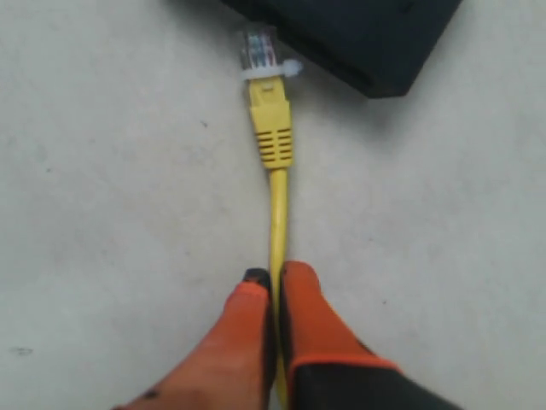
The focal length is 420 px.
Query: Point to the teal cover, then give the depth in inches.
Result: teal cover not visible
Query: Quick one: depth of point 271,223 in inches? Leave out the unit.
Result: 4.9
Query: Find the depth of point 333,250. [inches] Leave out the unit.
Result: 5.6
